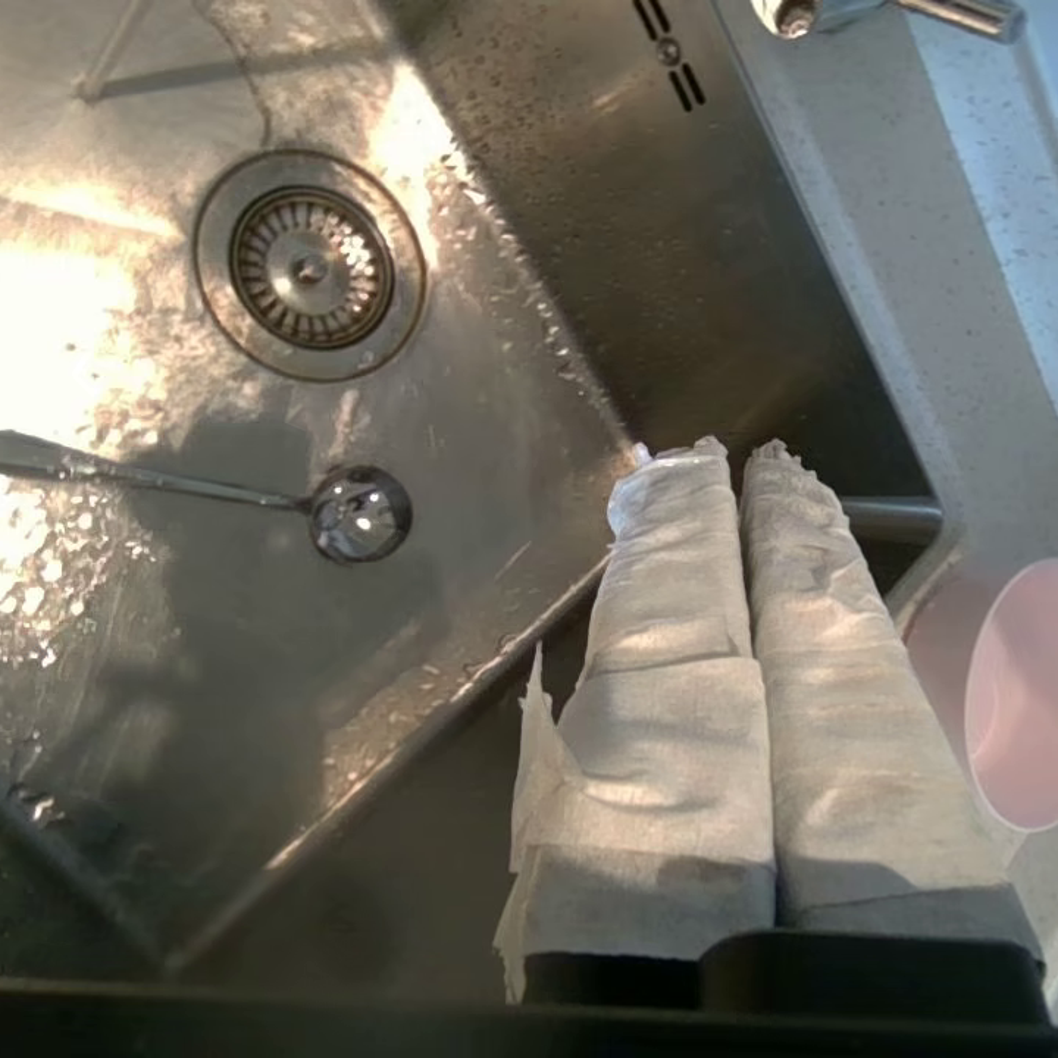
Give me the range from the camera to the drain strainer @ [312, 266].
49.5 cm

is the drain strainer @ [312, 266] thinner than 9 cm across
No

